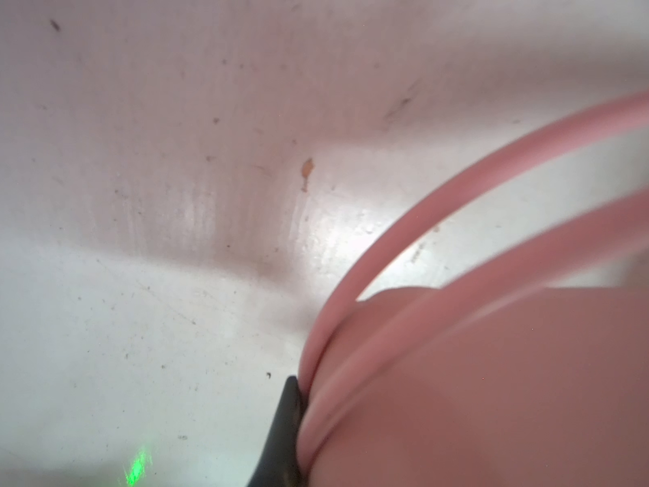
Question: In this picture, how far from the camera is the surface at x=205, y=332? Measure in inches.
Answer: 4.7 in.

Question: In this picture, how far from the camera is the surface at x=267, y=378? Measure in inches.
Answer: 5.6 in.

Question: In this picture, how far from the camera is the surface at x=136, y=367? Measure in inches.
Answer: 4.9 in.

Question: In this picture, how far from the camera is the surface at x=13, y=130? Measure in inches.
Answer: 2.8 in.

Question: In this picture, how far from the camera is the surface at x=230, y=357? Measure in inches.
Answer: 5.2 in.

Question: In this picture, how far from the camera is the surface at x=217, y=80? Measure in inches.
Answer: 2.9 in.

